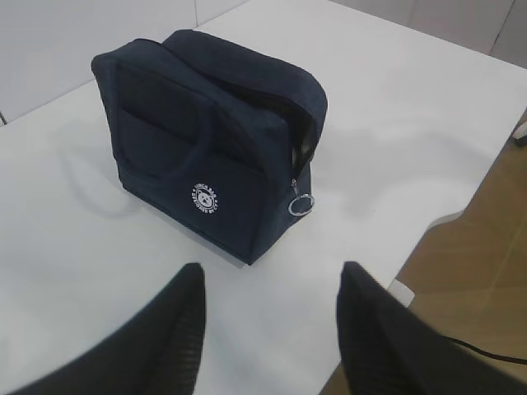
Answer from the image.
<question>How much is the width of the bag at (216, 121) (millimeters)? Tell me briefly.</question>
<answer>Width-wise, the bag at (216, 121) comes in at 257 millimeters.</answer>
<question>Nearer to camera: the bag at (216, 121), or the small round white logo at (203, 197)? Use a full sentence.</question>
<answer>Depth-wise, of the bag at (216, 121) and the small round white logo at (203, 197), the nearer is the bag.</answer>
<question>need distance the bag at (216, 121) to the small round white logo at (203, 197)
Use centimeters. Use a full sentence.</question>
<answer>The 3D distance between the bag at (216, 121) and the small round white logo at (203, 197) comes to 10.2 centimeters.</answer>
